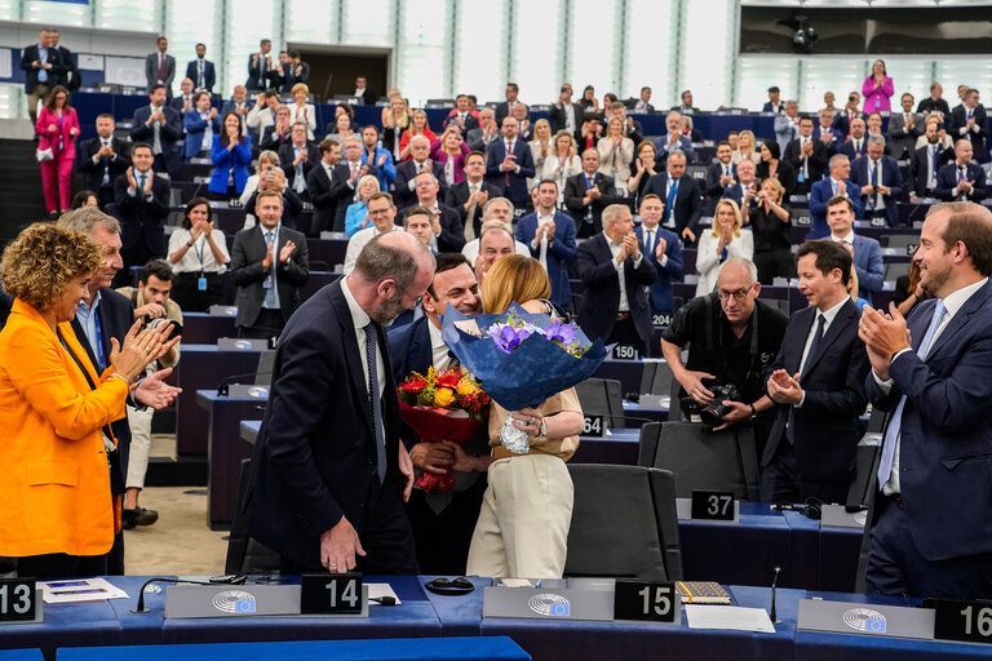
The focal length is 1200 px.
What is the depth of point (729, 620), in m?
2.682
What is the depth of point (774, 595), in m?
2.685
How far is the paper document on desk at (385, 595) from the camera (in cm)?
277.8
